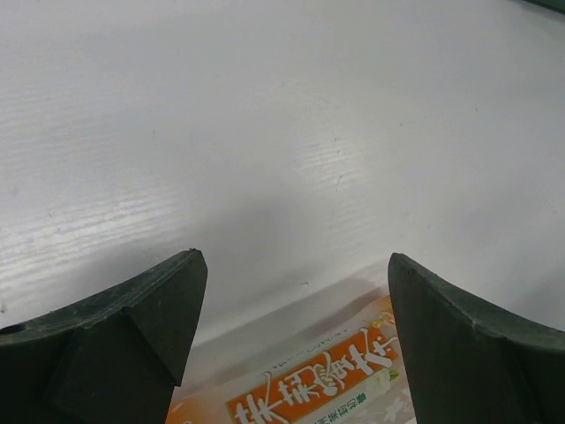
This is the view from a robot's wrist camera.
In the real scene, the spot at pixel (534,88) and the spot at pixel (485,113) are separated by 0.078 m, point to point.
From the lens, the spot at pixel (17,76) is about 0.193 m away.
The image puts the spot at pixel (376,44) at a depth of 0.277 m.
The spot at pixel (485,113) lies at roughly 0.313 m from the camera.
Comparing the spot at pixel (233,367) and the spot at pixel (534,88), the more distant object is the spot at pixel (534,88).
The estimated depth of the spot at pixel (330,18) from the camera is 0.265 m.
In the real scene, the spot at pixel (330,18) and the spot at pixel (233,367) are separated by 0.234 m, point to point.
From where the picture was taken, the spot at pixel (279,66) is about 0.246 m away.
